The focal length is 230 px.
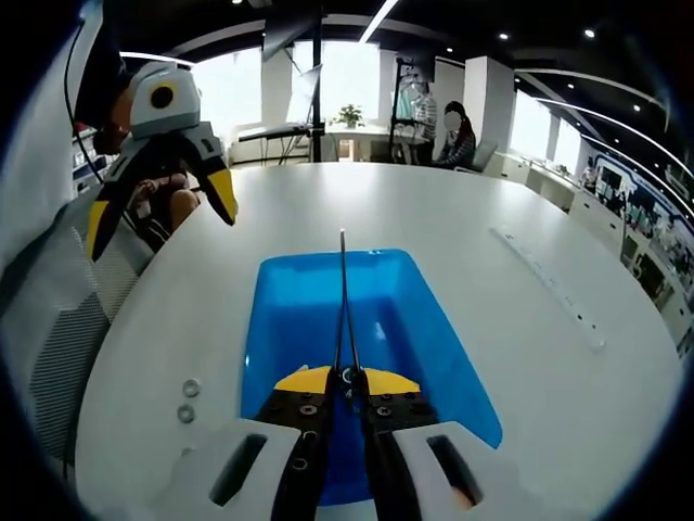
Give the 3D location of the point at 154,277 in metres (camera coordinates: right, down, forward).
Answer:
(-0.257, 0.015, 0.224)

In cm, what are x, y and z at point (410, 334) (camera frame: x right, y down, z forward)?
(4.9, 5.5, 17.2)

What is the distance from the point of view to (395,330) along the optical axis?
185 millimetres

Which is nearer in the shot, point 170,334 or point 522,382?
point 522,382

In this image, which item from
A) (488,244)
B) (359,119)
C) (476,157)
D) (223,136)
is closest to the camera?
(488,244)

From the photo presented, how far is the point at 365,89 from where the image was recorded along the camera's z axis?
10.090ft

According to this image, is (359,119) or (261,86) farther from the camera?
(261,86)

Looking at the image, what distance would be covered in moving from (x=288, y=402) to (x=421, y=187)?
0.546m

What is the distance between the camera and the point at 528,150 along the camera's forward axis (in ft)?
10.170

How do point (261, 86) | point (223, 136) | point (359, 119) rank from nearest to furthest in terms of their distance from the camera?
point (359, 119) < point (261, 86) < point (223, 136)

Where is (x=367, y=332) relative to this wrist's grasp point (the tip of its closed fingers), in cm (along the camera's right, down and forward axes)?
(1.1, -0.7, 5.8)

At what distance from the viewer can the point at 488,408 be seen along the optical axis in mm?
82

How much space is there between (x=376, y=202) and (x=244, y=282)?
0.285 metres

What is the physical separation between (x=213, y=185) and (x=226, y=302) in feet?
0.377

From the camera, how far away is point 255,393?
10.1cm

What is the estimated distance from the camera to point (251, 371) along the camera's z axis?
0.340 ft

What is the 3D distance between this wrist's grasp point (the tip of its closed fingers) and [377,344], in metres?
0.052

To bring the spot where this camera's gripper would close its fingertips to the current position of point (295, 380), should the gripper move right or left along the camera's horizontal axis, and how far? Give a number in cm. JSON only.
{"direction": "left", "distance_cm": 2.7}

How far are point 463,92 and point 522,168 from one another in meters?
2.275

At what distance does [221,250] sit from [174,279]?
0.079 metres

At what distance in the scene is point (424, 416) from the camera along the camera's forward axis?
64mm

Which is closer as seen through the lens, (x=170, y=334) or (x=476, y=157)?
(x=170, y=334)

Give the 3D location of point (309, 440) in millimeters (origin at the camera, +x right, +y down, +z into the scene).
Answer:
(-11, 52, 53)

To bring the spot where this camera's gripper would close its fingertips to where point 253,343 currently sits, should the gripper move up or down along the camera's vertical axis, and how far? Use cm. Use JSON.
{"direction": "up", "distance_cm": 1.8}

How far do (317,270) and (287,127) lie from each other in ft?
2.356

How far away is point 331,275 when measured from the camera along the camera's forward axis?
0.188m

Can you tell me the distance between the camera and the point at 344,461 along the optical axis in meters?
0.101
